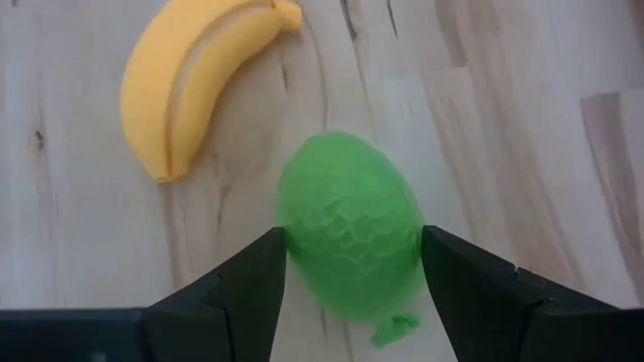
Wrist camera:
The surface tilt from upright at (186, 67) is 61°.
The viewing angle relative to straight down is 8°.
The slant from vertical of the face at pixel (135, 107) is 79°.
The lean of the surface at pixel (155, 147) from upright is 63°.
